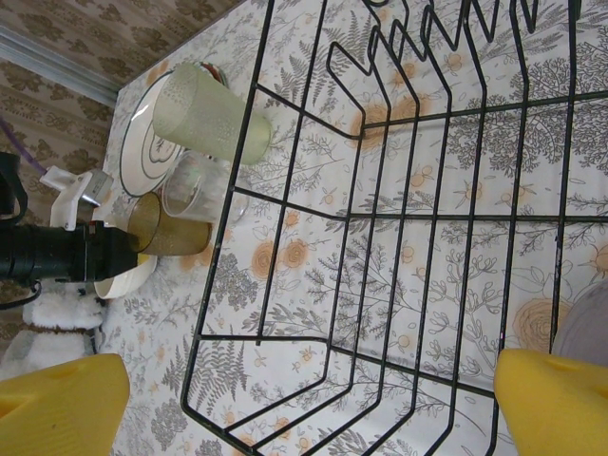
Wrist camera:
Input: After spinning the image a half circle, would the lavender bowl at column 586, row 324 lie right or left of centre?
Output: Left
Input: If the left and right halves of the photo were swapped, would the brown cup at column 167, row 228 end up in the left half?
Output: No
